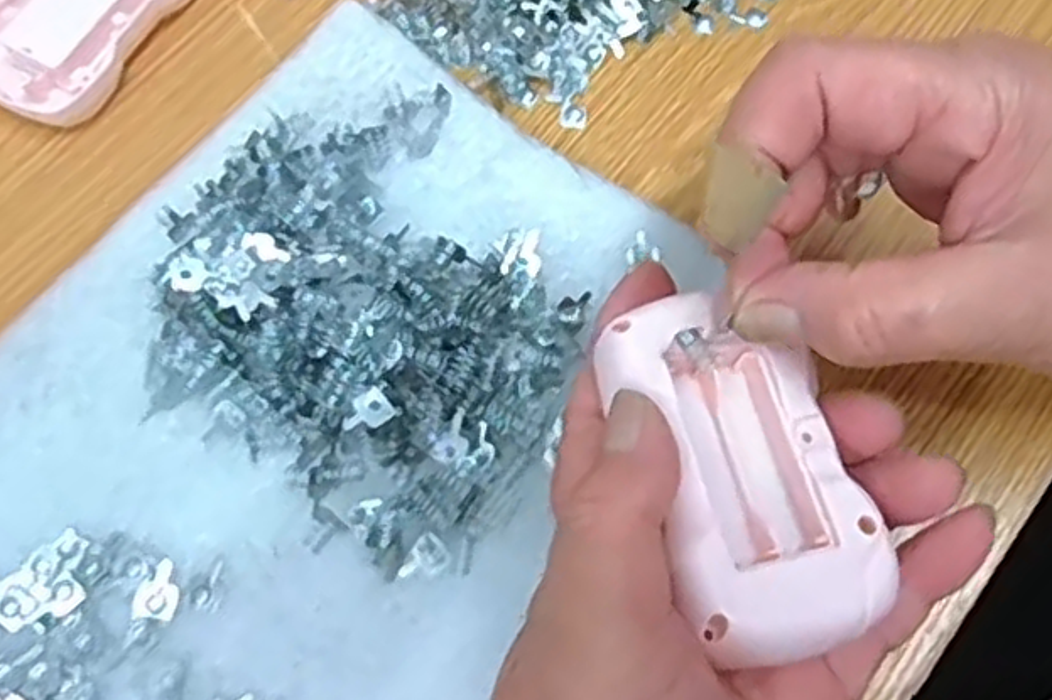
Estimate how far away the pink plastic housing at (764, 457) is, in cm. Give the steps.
Opposite edges: (673, 294), (818, 657)
True size ≈ 9.0 cm
Apparent size = √((818 - 673)² + (657 - 294)²) = 391 px
Focal length ≈ 1010 px
Depth = focal length · true size / apparent size = 1010 · 9.0 / 391 = 23.2 cm
